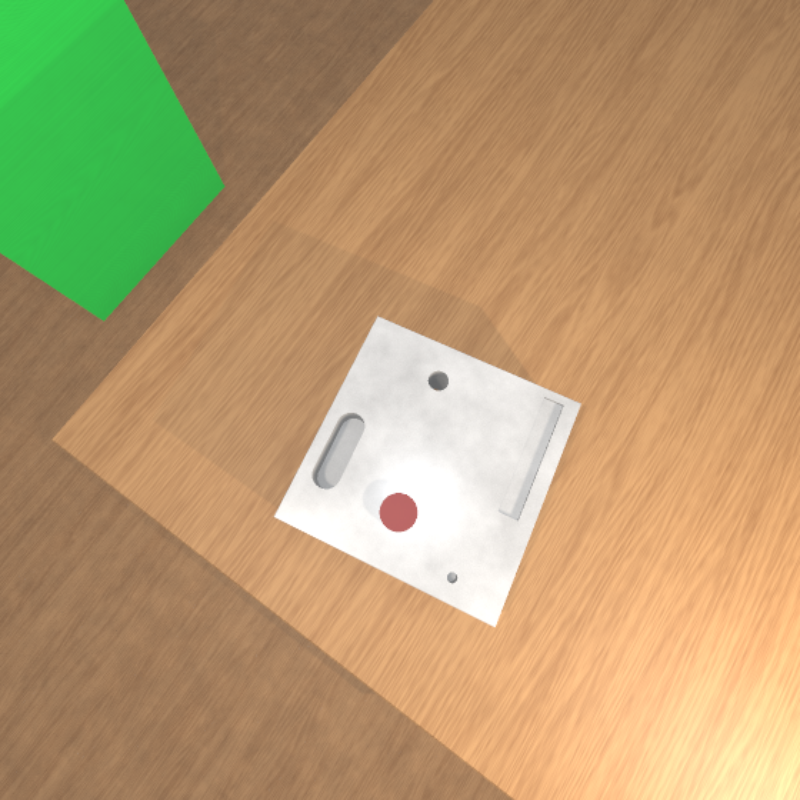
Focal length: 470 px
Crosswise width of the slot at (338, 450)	1 inch
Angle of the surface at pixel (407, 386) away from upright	90°
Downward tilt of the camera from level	76°
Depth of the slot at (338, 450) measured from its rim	1 inch
